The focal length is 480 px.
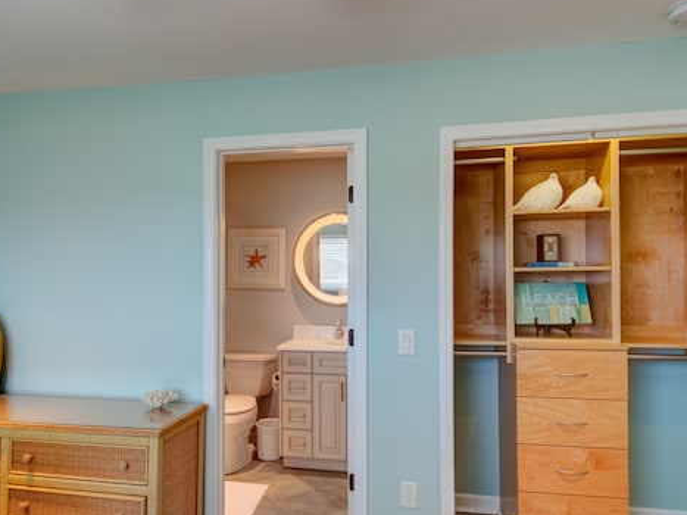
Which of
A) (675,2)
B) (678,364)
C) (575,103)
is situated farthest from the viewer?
(678,364)

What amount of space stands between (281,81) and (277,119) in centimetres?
19

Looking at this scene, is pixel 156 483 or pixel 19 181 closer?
pixel 156 483

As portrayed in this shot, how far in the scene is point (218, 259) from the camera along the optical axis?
2.37 metres

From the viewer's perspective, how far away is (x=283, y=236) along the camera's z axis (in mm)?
3887

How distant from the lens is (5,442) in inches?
78.0

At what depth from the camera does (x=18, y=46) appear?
2.00 meters

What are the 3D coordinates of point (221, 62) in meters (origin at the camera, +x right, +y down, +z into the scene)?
(-0.57, -0.90, 2.19)

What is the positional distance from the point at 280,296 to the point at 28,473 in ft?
7.16

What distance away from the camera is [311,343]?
354 centimetres

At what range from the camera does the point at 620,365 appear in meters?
2.34

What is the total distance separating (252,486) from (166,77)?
2506 millimetres

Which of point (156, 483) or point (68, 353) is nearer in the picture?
point (156, 483)

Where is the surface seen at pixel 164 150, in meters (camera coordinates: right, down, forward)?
(-0.92, -0.55, 2.42)

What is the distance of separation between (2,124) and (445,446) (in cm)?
283

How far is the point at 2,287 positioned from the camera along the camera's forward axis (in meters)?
2.52

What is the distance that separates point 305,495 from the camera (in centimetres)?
299

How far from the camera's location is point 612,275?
7.95 feet

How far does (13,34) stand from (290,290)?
2493 mm

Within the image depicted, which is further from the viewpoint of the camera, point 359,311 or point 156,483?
point 359,311

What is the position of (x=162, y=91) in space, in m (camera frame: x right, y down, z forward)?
(-0.93, -0.85, 2.42)

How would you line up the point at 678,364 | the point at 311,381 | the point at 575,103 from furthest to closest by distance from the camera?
the point at 311,381
the point at 678,364
the point at 575,103

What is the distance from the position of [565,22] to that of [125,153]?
6.85 ft
